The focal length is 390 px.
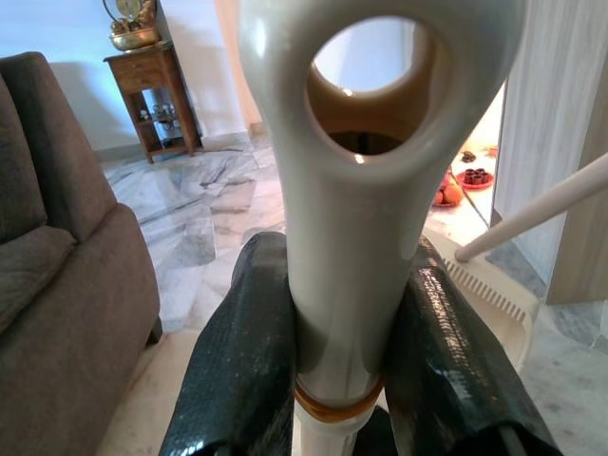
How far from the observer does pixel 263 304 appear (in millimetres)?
66

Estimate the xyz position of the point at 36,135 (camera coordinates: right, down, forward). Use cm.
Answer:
(-55.8, -18.8, 79.7)

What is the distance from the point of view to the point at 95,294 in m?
0.835

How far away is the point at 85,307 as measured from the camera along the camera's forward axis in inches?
31.70

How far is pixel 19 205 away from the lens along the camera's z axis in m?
0.765

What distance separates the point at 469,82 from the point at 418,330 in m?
0.039

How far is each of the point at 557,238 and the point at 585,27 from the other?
0.467 metres

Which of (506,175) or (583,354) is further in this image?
(506,175)

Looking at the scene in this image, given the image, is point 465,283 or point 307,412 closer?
point 307,412

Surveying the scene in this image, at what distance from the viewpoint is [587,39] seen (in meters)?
0.768

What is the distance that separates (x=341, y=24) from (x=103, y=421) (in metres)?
1.009

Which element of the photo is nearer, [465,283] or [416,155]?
[416,155]

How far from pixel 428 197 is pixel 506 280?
0.463 meters

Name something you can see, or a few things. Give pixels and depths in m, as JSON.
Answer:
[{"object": "broom handle", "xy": [366, 190], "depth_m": 0.059}]

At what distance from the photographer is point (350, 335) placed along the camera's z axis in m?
0.070

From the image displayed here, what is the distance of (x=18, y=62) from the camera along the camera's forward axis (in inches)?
31.08

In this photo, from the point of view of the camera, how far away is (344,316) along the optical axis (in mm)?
67

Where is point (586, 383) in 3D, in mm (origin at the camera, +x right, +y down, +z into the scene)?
(615, 345, 854)
